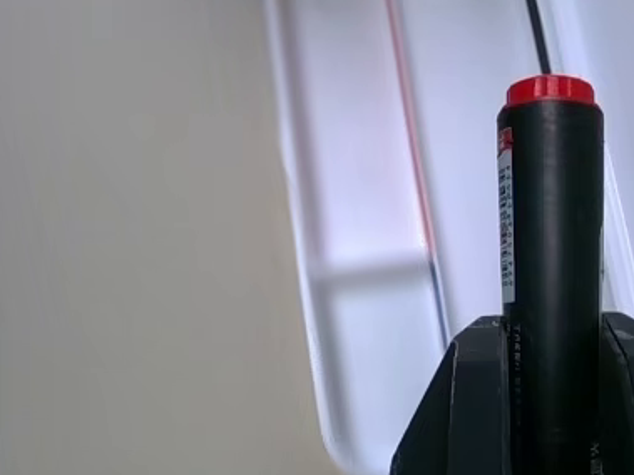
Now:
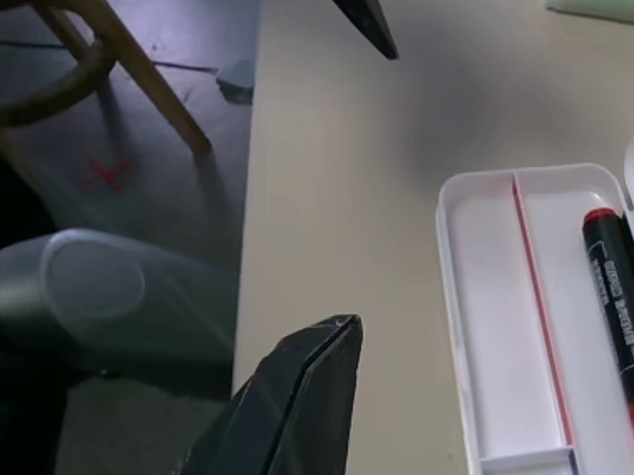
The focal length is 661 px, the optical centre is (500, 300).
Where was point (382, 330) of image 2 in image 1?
[181, 94]
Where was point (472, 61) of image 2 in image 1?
out of view
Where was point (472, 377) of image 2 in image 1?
[306, 161]
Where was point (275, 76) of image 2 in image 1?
out of view
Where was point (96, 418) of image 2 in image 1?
out of view
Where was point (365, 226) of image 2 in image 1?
out of view
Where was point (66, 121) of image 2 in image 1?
out of view
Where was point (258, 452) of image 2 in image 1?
on the gripper
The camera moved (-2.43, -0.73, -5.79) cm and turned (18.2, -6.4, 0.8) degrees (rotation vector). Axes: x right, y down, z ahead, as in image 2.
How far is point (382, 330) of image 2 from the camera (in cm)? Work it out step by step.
Same point in image 1: (181, 94)
Lens distortion: small
Corrected for the turn = (181, 94) rotated by (-18.2, 6.4, -0.8) degrees = (278, 318)
Disparity in x = 278 − 382 = -104 px
Pixels from centre = 278 − 500 = -222 px
Depth = (focal length × move right − pixels from centre × move ahead) / disparity = (661 × (-2.43) − (-222) × (-5.79)) / (-104) = (-1606.23 − 1285.38) / (-104) = -2891.61 / (-104) = 27.8 cm
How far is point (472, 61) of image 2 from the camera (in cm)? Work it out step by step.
Same point in image 1: out of view, so can't triangulate
Depth by eye ≈ 35.5 cm
